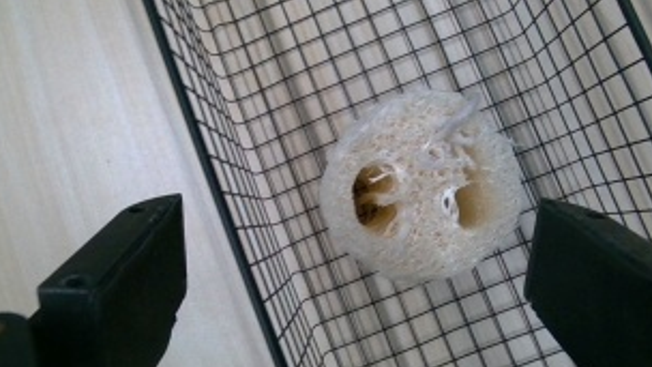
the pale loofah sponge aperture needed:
60 mm
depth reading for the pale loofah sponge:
147 mm
